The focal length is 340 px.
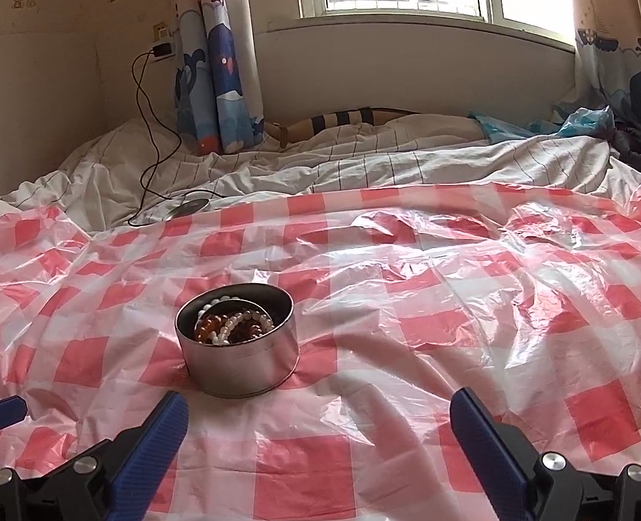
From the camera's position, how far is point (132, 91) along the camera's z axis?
3.116 feet

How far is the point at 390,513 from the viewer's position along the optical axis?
0.135 metres

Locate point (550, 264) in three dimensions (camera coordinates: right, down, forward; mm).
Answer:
(263, -3, 321)

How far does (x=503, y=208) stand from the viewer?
0.467 metres

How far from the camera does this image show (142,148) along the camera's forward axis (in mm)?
761

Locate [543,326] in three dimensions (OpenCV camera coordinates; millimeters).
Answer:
(185, 49, 229)

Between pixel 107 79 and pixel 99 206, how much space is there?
0.687 m

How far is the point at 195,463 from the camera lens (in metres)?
0.168

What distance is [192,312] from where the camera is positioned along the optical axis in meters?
0.274

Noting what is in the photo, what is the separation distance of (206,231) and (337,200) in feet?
0.676

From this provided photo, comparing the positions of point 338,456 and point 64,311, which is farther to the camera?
point 64,311

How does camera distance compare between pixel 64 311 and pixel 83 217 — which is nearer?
pixel 64 311

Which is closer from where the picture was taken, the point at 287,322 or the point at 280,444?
the point at 280,444

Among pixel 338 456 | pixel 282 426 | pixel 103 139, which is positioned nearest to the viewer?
pixel 338 456

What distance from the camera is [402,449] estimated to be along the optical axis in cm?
16.6

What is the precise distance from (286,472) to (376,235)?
1.061 feet

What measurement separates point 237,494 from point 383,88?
1.092 metres

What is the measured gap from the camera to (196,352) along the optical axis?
22.6 centimetres

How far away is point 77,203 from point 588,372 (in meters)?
0.863

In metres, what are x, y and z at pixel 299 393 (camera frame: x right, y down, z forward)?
(-0.015, 0.094, 0.225)

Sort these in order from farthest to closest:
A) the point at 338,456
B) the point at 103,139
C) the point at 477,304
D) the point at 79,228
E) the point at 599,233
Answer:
the point at 103,139, the point at 79,228, the point at 599,233, the point at 477,304, the point at 338,456

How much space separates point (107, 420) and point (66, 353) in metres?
0.115

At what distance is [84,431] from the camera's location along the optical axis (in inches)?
7.70
